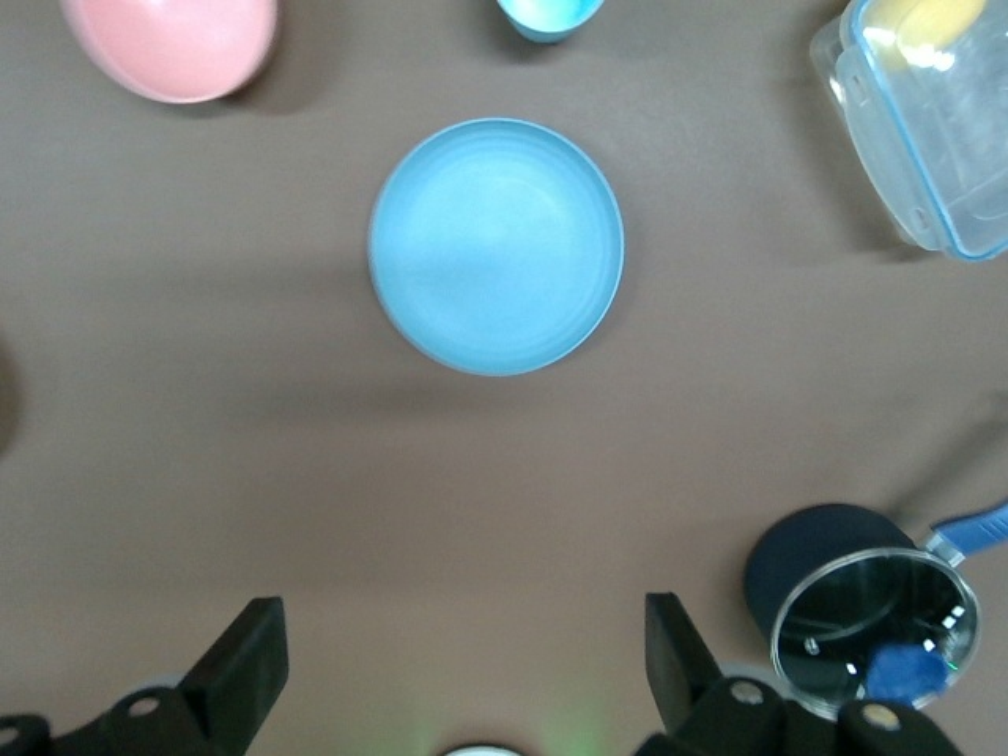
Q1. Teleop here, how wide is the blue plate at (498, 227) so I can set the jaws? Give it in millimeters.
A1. 205

